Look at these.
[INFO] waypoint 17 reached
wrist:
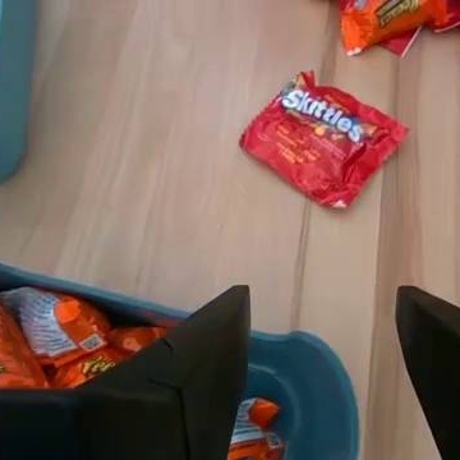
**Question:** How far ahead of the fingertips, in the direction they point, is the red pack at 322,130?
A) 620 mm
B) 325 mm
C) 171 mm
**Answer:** C) 171 mm

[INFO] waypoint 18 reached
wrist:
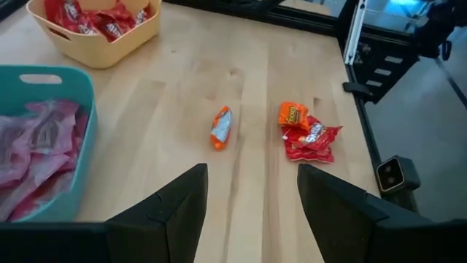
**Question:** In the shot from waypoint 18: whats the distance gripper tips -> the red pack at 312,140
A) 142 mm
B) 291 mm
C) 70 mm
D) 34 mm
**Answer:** B) 291 mm

